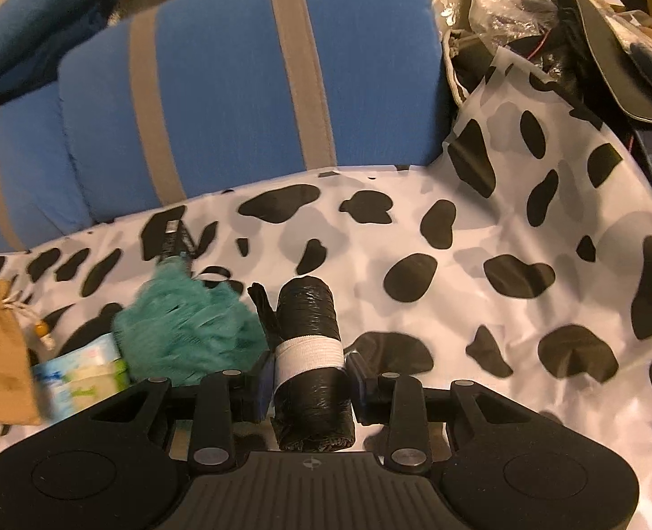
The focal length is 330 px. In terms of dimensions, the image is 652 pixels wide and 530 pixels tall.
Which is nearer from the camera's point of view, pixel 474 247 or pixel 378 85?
pixel 474 247

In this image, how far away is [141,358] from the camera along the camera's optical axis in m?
0.200

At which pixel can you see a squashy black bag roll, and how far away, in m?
(309, 363), 0.119 m

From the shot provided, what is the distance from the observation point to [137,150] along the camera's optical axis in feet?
1.361

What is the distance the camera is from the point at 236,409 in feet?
0.284

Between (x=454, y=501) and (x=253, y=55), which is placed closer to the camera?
(x=454, y=501)

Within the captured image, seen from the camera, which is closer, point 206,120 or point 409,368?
point 409,368

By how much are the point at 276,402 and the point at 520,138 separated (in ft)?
1.202

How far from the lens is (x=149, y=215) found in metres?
0.464

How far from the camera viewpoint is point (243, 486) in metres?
0.047

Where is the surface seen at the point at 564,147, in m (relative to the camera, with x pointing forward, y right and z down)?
(0.268, 0.246, -0.122)

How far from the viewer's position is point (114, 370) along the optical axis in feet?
0.772

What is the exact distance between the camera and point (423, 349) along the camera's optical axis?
263 millimetres

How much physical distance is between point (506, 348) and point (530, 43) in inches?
13.85

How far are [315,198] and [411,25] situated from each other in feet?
0.885

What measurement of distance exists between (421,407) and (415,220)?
327mm

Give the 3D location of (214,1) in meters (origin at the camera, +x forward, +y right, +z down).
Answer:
(0.333, -0.143, -0.358)

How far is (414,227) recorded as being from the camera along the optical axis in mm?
370
